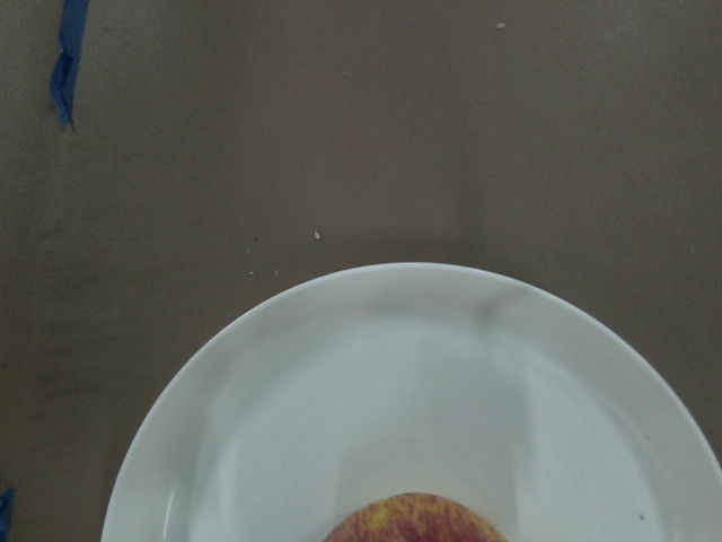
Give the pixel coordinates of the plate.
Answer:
(282, 396)
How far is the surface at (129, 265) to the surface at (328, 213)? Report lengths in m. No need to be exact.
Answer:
About 0.07 m apart.
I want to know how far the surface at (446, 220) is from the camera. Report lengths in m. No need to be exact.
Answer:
Estimated at 0.18 m.
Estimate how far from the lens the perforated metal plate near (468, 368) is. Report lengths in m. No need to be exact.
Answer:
I'd need a view that shows the perforated metal plate, and this one doesn't.
